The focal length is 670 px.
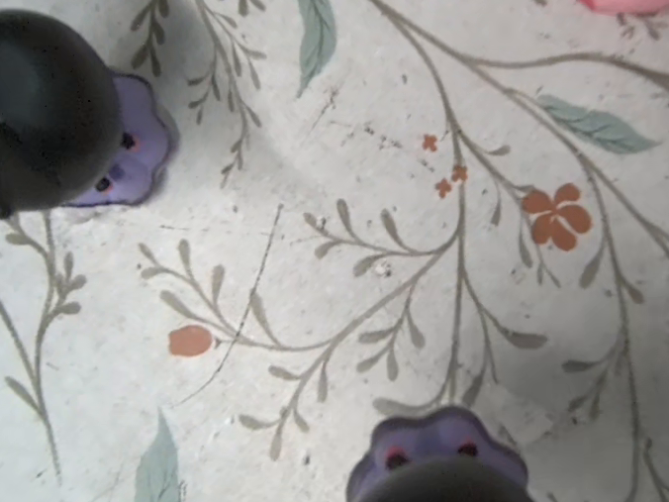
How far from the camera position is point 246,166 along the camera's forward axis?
0.547 ft

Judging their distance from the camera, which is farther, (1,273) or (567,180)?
(1,273)

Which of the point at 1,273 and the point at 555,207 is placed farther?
the point at 1,273

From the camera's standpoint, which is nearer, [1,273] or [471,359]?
[471,359]

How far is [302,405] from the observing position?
6.53 inches

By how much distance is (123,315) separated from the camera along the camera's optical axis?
17.5 cm

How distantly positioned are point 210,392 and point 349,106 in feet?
0.236

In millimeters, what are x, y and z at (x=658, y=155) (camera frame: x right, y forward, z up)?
(75, 144, 21)

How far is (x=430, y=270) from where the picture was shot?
15.7 centimetres

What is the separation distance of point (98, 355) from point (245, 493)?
47 millimetres

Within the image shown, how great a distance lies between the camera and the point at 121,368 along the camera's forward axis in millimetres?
176

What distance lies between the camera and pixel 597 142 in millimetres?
147

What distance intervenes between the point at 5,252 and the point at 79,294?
0.070ft

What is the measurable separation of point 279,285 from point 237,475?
0.043m

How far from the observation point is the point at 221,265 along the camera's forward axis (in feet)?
0.555

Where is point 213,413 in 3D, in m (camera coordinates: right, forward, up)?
(-0.027, 0.171, -0.035)

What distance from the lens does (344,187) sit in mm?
161

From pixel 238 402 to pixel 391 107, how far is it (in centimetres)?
7.5

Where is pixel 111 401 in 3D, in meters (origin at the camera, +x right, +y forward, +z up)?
(-0.051, 0.177, -0.033)

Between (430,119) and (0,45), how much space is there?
0.086 metres

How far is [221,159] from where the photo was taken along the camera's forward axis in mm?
168
